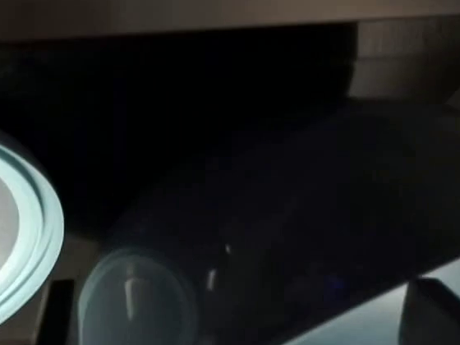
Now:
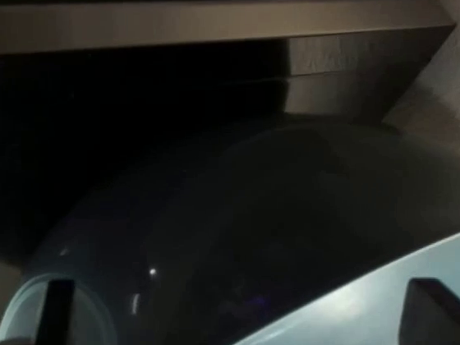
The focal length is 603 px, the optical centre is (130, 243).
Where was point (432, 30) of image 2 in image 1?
out of view
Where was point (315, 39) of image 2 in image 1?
[385, 22]
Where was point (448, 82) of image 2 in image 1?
out of view
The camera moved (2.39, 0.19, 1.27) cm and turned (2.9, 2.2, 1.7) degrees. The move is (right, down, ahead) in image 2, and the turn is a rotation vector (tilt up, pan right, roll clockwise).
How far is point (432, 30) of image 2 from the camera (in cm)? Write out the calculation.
Match in image 1: out of view, so can't triangulate
Depth: about 34.1 cm
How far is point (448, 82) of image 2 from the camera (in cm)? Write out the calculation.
Match in image 1: out of view, so can't triangulate
Depth: about 37.3 cm
